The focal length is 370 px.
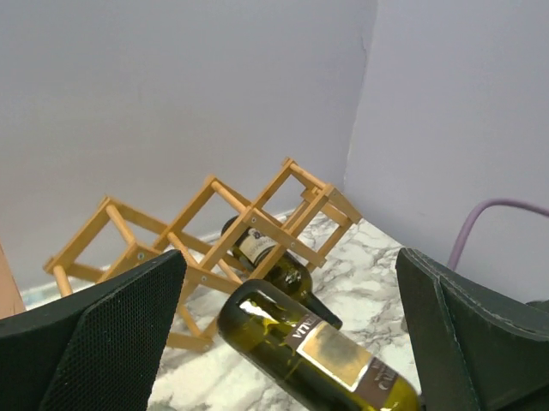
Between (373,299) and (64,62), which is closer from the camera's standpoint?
(64,62)

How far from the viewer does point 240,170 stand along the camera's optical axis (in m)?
0.823

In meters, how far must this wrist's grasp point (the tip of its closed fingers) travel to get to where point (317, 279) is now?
0.621

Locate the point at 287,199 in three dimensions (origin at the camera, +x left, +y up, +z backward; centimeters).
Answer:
(-3.6, 1.4, -95.2)

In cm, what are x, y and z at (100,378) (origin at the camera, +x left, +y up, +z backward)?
(4.1, -4.1, -9.1)

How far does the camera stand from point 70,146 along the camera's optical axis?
608 millimetres

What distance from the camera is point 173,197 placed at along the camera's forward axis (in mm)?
759

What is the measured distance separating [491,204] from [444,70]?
0.288m

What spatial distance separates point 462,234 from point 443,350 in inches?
30.26

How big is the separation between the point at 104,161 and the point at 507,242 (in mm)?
766

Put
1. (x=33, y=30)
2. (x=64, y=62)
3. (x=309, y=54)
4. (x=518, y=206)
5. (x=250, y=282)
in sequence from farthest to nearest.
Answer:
(x=309, y=54) → (x=518, y=206) → (x=64, y=62) → (x=33, y=30) → (x=250, y=282)

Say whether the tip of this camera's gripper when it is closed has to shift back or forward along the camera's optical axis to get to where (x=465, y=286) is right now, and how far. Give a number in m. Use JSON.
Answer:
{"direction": "back", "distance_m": 0.052}

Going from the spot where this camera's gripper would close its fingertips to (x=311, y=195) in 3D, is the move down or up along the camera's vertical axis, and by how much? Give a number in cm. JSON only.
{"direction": "up", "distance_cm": 3.8}

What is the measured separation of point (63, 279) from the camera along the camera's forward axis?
48.8 cm

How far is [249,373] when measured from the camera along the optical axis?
22.13 inches

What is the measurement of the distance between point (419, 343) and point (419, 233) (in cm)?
81.7

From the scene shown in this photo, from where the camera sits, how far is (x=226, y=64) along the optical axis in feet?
2.255

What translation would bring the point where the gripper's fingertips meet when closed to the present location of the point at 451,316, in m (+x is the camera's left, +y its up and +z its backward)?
(-0.040, -0.009, 0.056)

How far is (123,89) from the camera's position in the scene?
611mm

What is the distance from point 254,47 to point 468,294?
2.279 feet

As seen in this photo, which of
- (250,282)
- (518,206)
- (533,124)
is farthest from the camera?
(518,206)

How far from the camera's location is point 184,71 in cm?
65.1

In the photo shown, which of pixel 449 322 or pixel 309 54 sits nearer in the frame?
pixel 449 322

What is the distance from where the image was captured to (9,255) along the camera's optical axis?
0.635 metres

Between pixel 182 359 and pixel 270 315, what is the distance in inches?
11.47

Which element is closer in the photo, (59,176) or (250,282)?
(250,282)

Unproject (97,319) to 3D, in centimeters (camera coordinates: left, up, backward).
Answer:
(4.1, -2.7, -9.0)
